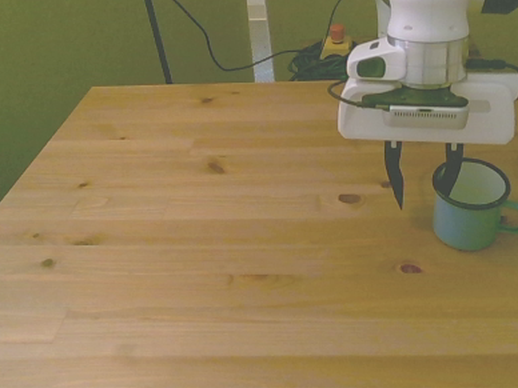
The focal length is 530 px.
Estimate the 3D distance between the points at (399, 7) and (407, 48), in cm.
4.3
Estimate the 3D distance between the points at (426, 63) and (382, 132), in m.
0.11
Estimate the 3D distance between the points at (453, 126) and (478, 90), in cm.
5.0
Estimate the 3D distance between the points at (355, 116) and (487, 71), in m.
0.15
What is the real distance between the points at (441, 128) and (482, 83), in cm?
6.8
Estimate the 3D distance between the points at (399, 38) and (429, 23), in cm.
3.4
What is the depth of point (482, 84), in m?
0.56
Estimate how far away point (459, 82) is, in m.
0.57
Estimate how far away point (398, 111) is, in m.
0.59
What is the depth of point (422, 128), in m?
0.59
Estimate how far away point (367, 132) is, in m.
0.61
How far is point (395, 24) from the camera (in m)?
0.55
